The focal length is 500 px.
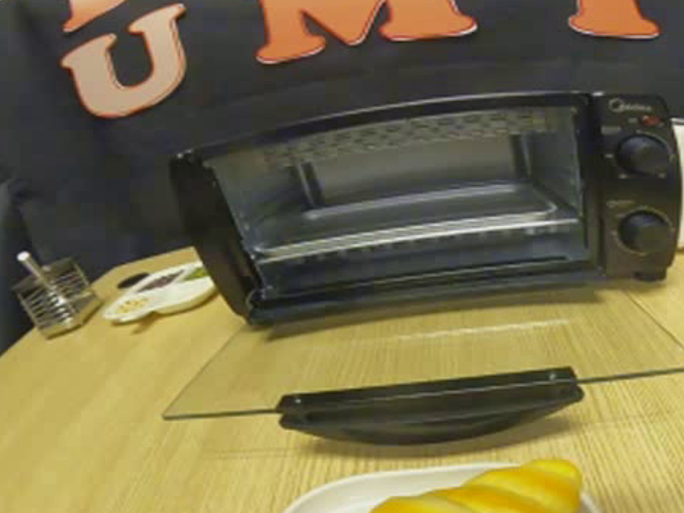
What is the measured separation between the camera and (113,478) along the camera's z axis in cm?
28.9

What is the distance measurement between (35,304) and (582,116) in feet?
2.150

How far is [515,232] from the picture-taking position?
0.356 m

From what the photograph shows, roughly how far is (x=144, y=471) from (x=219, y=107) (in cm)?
74.0

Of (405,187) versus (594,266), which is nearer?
(594,266)

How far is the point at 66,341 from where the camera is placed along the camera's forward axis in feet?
1.859

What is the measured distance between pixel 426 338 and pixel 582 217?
15.5cm

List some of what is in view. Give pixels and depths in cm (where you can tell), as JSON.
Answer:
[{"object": "black toaster oven", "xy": [423, 202], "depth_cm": 48.0}, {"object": "wire holder", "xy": [54, 293]}, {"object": "small dish", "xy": [158, 292], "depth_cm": 59.3}]

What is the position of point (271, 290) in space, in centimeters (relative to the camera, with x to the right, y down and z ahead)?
(-5.9, 3.1, 41.2)

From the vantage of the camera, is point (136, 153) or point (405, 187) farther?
point (136, 153)

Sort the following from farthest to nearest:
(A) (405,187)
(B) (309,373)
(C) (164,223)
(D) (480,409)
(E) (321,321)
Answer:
1. (C) (164,223)
2. (A) (405,187)
3. (E) (321,321)
4. (B) (309,373)
5. (D) (480,409)

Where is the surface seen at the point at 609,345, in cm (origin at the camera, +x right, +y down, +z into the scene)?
(17.2, 6.0, 28.5)

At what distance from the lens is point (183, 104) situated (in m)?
0.857

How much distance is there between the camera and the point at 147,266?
0.826 meters

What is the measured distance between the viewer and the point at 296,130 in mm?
343

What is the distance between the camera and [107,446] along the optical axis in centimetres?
32.8

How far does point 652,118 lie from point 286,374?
33.1 cm

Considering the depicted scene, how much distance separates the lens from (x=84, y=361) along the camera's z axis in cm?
48.9
